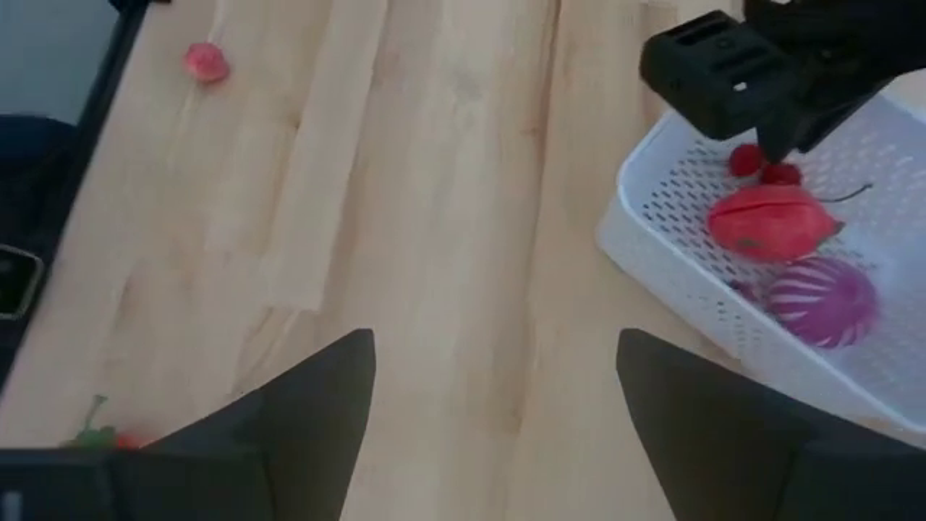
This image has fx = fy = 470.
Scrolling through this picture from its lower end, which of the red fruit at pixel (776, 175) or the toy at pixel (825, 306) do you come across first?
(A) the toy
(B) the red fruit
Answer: A
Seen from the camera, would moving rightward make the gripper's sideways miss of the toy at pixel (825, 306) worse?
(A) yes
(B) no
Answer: B
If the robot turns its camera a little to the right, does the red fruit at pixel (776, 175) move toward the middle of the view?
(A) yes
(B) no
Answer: A
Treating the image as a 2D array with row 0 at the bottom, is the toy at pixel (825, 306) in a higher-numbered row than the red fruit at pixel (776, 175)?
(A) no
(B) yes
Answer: A
